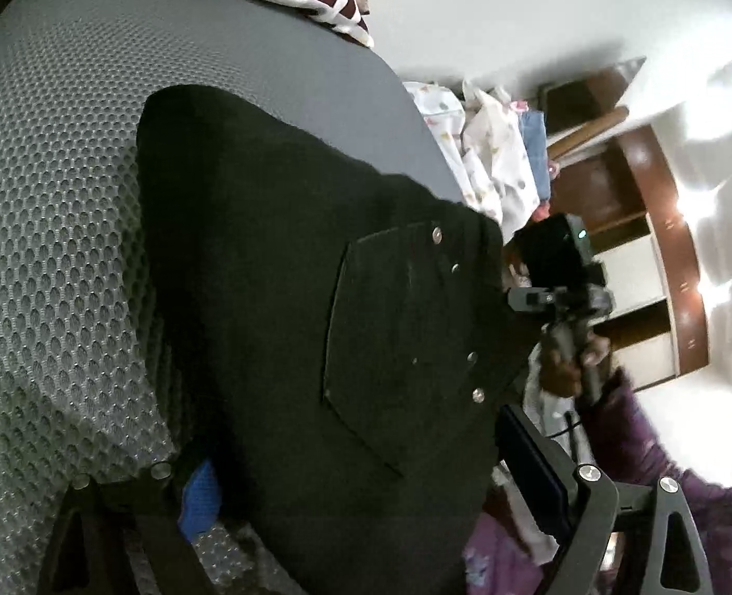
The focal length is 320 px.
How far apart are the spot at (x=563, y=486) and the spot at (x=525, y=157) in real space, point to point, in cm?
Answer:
99.2 cm
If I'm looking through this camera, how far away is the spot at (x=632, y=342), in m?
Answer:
2.711 m
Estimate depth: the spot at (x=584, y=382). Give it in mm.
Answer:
264 mm
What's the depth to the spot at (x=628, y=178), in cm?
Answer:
264.6 cm
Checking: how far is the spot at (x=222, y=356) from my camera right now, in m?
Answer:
0.084 m
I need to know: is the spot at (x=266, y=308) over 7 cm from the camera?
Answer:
yep
